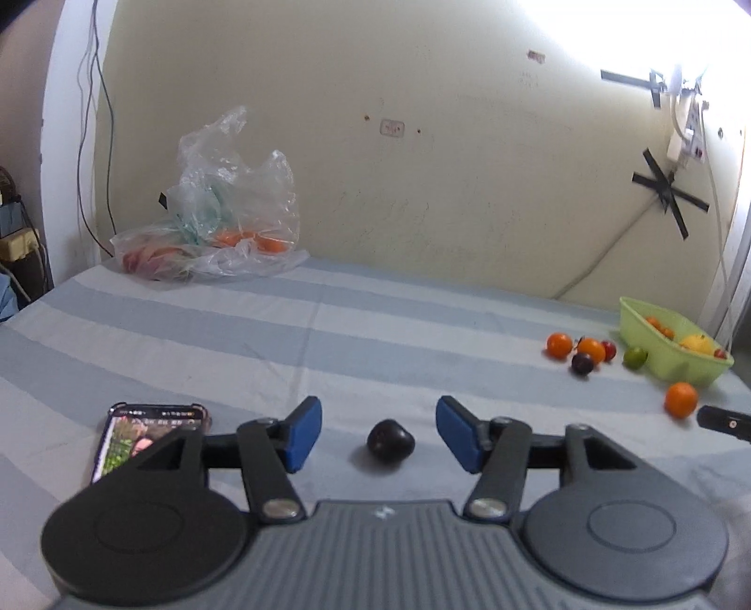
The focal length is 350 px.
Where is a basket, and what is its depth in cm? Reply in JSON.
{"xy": [657, 362], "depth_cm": 34.4}
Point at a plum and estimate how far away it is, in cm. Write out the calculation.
Location: (390, 441)
Edges: (372, 428), (406, 458)
Apparent size = sqrt((406 - 372)**2 + (458 - 428)**2) = 45 px
Physical size ~ 2.8 cm
Distance from the camera = focal length * physical size / apparent size = 350 * 2.8 / 45 = 21.8 cm
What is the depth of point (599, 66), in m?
0.377
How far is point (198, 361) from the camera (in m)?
0.265
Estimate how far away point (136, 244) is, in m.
0.392
